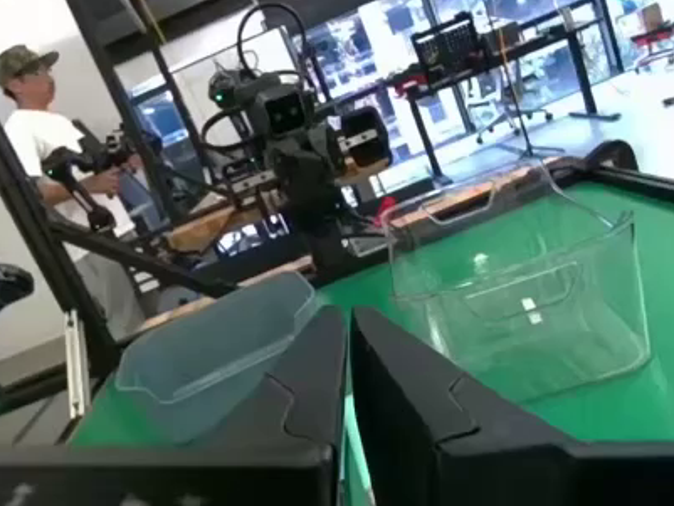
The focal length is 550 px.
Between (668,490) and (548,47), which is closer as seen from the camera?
(668,490)

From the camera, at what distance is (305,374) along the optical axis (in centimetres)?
7.5

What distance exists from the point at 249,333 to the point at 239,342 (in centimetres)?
1.5

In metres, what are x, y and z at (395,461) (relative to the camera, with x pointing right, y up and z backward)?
(0.008, -0.029, -0.077)

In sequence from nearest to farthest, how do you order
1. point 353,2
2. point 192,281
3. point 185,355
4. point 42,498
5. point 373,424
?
point 42,498 < point 373,424 < point 185,355 < point 192,281 < point 353,2

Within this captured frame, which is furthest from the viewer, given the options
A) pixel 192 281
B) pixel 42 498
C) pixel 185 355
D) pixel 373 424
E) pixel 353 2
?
pixel 353 2

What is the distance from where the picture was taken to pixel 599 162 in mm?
725

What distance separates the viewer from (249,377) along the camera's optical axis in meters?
0.506

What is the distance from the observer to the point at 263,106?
0.581m

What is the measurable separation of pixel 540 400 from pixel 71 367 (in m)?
0.572

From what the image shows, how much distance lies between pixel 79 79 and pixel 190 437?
3.116m

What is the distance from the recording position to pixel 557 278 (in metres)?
0.351

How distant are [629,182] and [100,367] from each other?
0.719 meters

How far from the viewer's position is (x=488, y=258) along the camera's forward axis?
22.30 inches

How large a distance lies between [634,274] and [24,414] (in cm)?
86.9

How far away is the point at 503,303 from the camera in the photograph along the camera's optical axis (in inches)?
14.05

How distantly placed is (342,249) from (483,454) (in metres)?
0.689

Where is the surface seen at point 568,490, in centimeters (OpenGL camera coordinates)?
(1.6, -1.6, -3.9)

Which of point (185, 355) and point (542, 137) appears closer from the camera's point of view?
point (185, 355)

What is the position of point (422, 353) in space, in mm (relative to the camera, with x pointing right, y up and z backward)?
(13, -15, -83)

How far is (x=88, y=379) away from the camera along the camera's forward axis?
739mm

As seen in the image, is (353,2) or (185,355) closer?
(185,355)

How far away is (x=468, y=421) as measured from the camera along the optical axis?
65mm
